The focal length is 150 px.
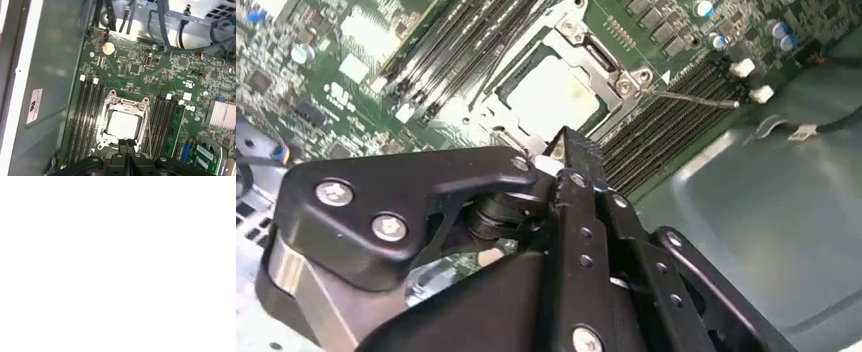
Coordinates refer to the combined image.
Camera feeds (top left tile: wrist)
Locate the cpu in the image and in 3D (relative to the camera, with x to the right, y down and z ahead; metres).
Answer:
(123, 125), at (0.010, 0.057, 0.237)

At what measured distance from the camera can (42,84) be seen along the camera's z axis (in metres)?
0.135

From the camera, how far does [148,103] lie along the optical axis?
9.56 inches

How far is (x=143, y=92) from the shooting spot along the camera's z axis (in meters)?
0.243

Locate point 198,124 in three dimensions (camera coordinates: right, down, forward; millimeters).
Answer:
(140, 59, 249)

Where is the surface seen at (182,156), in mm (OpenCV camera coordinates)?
(111, 115, 248)

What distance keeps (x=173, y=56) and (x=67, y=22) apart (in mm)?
170

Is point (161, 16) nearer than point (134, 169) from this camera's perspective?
No

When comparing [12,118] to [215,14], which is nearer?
[12,118]

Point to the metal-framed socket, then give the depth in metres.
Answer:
[110, 99], 0.237 metres

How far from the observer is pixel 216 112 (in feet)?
0.776

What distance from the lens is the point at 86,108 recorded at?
0.789 ft

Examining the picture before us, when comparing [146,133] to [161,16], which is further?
[146,133]

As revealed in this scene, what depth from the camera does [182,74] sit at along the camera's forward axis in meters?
0.243

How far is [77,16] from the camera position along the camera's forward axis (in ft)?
0.609

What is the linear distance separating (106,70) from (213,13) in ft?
0.636

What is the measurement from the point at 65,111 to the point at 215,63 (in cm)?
25.9

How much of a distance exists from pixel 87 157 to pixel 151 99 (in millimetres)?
161

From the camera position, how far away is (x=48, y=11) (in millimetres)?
116
